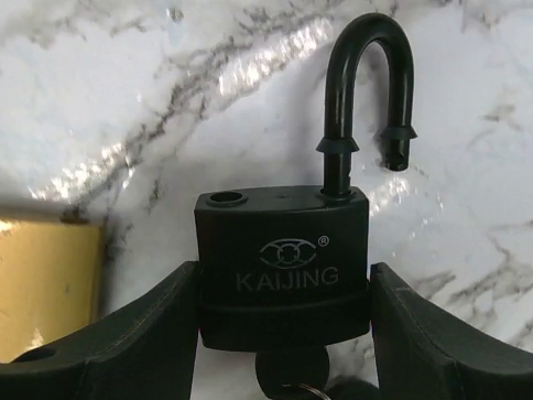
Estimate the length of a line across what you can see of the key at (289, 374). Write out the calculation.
True span ≈ 2.5 cm
Endpoints: (257, 378), (328, 371)
Span in pixels = √((328 − 257)² + (378 − 371)²) = 71 px
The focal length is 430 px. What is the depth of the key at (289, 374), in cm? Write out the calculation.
Depth = focal length × true span / span in pixels = 430 × 2.5 / 71 = 15.1 cm
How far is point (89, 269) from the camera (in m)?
0.134
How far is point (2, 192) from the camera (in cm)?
13.7
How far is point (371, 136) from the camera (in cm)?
16.0
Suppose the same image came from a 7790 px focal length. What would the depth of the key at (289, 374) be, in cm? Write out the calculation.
Depth = focal length × true span / span in pixels = 7790 × 2.5 / 71 = 274.3 cm
